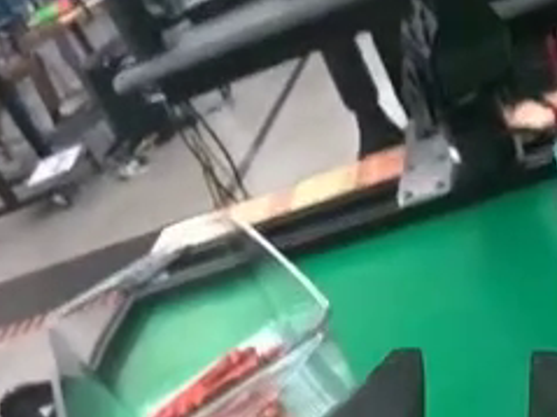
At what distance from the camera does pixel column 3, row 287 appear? approx. 371.4 cm
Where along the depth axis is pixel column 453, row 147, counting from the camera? approx. 65.1 cm
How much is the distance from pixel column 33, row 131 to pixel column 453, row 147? approx. 423.8 cm
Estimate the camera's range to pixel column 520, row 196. approx. 60.9 cm
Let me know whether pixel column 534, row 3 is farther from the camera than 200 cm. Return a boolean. false
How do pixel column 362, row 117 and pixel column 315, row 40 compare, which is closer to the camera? pixel column 315, row 40
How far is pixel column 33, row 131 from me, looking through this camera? approx. 459.5 cm
